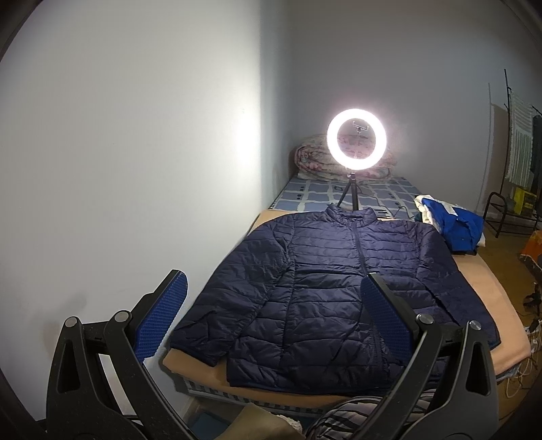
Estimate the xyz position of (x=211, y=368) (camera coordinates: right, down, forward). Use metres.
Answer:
(-0.120, 0.307, 0.331)

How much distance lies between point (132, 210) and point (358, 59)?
2002 millimetres

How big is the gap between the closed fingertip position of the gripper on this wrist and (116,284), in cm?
29.9

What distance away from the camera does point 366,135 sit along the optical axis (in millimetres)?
802

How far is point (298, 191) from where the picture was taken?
132.5 centimetres

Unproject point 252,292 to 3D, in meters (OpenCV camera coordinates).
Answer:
(-0.046, 0.194, 0.513)

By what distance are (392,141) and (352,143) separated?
1112mm

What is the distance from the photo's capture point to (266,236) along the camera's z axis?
73.7 cm

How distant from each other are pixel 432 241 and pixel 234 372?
73.0cm

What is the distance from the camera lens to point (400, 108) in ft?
4.717

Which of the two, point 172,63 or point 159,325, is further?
point 172,63

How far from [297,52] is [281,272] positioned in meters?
1.831

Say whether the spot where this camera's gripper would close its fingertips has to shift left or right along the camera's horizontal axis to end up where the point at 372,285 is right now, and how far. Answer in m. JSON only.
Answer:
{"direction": "right", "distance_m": 0.052}

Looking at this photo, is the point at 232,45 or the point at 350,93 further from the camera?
the point at 350,93

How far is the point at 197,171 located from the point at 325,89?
1598 millimetres

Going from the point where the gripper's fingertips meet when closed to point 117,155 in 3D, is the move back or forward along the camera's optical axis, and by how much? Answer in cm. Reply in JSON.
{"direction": "forward", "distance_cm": 12.0}

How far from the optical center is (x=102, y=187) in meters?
0.233

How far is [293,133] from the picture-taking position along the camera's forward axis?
5.216ft

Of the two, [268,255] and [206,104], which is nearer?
[206,104]

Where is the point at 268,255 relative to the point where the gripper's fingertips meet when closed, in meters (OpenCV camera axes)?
(-0.007, 0.086, 0.514)

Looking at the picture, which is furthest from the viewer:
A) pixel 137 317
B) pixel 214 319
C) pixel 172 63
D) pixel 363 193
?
pixel 363 193

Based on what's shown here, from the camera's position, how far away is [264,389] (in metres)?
0.289

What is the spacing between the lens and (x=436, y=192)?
63.32 inches

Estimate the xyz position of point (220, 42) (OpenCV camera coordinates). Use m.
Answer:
(-0.145, -0.504, 0.439)

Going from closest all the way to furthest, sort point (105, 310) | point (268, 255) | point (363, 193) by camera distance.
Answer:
point (105, 310)
point (268, 255)
point (363, 193)

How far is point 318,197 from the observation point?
4.020ft

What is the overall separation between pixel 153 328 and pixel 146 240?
322mm
